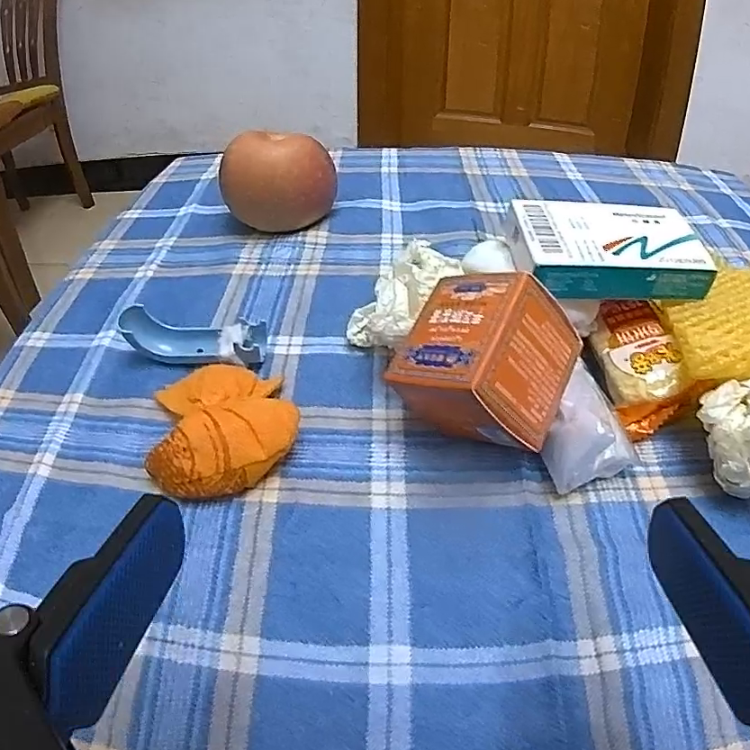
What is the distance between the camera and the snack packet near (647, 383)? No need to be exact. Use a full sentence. The z-distance from the camera to the snack packet near (647, 383) is 0.22 meters.
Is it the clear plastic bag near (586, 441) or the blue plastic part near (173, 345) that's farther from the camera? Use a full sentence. Between the clear plastic bag near (586, 441) and the blue plastic part near (173, 345), the more distant from the lens is the blue plastic part.
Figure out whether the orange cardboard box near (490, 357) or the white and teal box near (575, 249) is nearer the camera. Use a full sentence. From the camera's viewpoint, the closer of the white and teal box near (575, 249) and the orange cardboard box near (490, 357) is the orange cardboard box.
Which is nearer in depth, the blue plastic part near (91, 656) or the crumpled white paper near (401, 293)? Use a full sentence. The blue plastic part near (91, 656) and the crumpled white paper near (401, 293) differ in depth, and the closer of them is the blue plastic part.
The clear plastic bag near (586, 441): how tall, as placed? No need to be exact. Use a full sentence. As it sits, the clear plastic bag near (586, 441) is 0.03 meters tall.
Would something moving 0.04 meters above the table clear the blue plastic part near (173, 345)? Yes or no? yes
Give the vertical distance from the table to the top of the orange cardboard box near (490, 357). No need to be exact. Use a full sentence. The top of the orange cardboard box near (490, 357) is 0.07 meters above the table.
